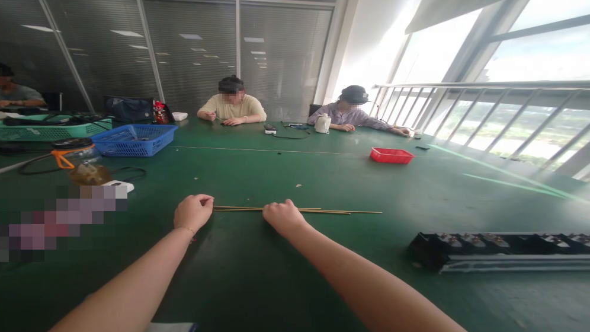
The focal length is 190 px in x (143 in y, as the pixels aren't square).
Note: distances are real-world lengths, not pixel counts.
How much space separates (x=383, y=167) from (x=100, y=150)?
1168mm

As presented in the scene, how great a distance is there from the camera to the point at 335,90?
8.041 ft

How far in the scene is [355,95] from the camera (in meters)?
1.459

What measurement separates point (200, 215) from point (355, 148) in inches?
36.20

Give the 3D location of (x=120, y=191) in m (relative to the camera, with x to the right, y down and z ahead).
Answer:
(-0.414, 0.082, 0.395)

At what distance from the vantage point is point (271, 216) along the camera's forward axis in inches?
15.03

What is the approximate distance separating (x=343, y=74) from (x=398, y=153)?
2.045 metres

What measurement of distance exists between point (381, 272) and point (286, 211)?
0.182m

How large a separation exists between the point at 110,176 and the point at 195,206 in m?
0.349

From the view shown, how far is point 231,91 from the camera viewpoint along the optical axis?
1364 mm

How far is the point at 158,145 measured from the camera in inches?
27.96

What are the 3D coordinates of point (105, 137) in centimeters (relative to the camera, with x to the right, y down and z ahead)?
(-85.1, -16.5, 71.0)

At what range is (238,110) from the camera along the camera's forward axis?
159.2cm

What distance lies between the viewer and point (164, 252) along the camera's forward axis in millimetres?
276

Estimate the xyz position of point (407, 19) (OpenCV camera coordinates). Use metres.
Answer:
(1.131, -1.985, 1.923)

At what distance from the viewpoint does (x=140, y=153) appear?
65.2cm

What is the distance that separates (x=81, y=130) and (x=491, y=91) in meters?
2.377

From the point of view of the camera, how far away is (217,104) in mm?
1504
